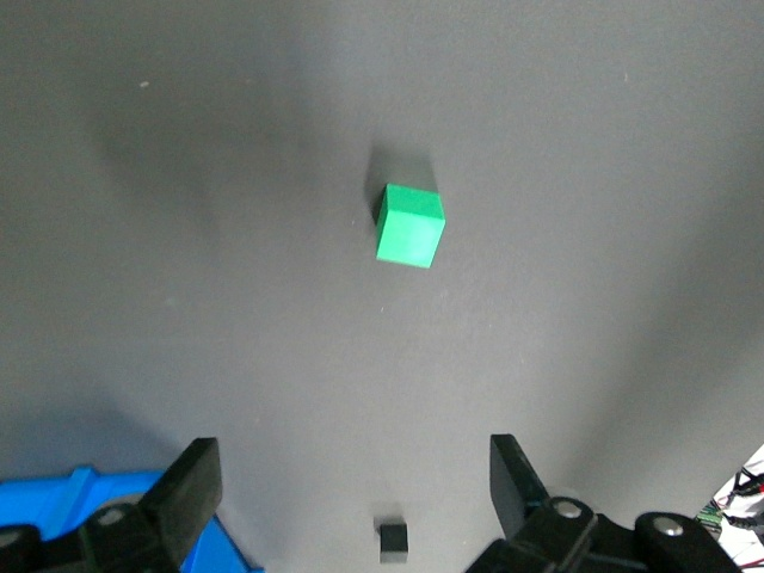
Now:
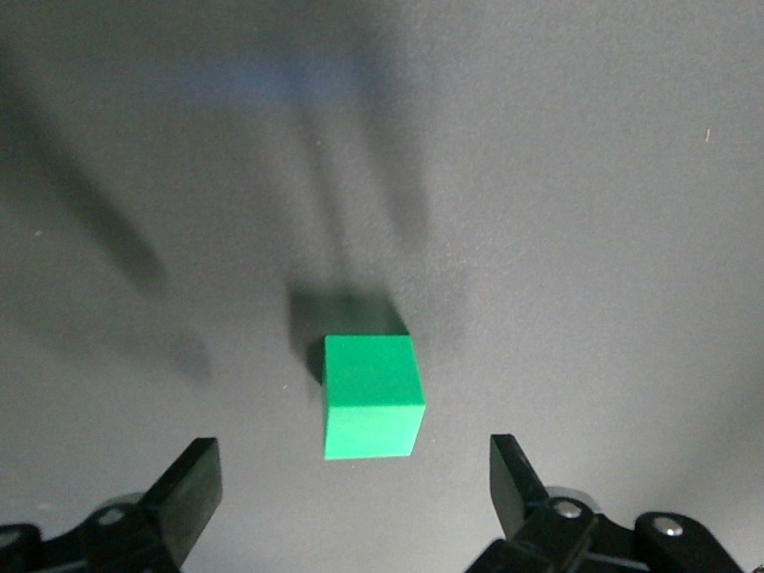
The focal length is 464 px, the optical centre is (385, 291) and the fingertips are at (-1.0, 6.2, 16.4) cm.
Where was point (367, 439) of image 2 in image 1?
[405, 244]
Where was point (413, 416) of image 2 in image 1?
[436, 229]
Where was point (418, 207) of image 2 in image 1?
[455, 98]
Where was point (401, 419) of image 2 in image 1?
[428, 231]
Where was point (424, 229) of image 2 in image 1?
[457, 115]
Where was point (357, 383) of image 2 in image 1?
[404, 202]
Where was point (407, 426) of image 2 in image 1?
[431, 238]
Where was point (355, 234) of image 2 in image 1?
[413, 112]
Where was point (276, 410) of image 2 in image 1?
[343, 241]
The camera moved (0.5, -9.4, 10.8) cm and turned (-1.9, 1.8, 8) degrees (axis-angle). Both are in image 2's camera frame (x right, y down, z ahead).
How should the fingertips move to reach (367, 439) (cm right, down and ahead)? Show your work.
In image 1: (405, 244)
Lens distortion: small
With the camera's turn undone = (405, 244) rotated by (1.9, -1.8, -8) degrees = (383, 227)
Disparity in y = 227 - 439 = -212 px
Pixels from centre = 227 - 291 = -64 px
Depth = (focal length * move down - pixels from centre * move ahead) / disparity = (464 * (-9.4) - (-64) * 10.8) / (-212) = (-4361.6 - (-691.2)) / (-212) = -3670.4 / (-212) = 17.3 cm
Right of the camera = (x - centre x) * depth / focal length = (367 - 385) * 17.3 / 464 = -0.7 cm
Down from the camera = (y - centre y) * depth / focal length = (439 - 291) * 17.3 / 464 = 5.5 cm
Offset = (right, down, depth) - fingertips = (-0.7, 5.5, 17.3) - (-1.0, 6.2, 16.4) = (0.3, -0.7, 0.9) cm
Would the fingertips close on that exact spot? maybe
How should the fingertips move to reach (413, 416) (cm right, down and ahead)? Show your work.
In image 1: (436, 229)
Lens distortion: small
With the camera's turn undone = (436, 229) rotated by (1.9, -1.8, -8) degrees = (411, 208)
Disparity in y = 208 - 416 = -208 px
Pixels from centre = 208 - 291 = -83 px
Depth = (focal length * move down - pixels from centre * move ahead) / disparity = (464 * (-9.4) - (-83) * 10.8) / (-208) = (-4361.6 - (-896.4)) / (-208) = -3465.2 / (-208) = 16.7 cm
Right of the camera = (x - centre x) * depth / focal length = (413 - 385) * 16.7 / 464 = 1.0 cm
Down from the camera = (y - centre y) * depth / focal length = (416 - 291) * 16.7 / 464 = 4.5 cm
Offset = (right, down, depth) - fingertips = (1.0, 4.5, 16.7) - (-1.0, 6.2, 16.4) = (2.0, -1.7, 0.3) cm
Would the fingertips close on that exact spot? maybe
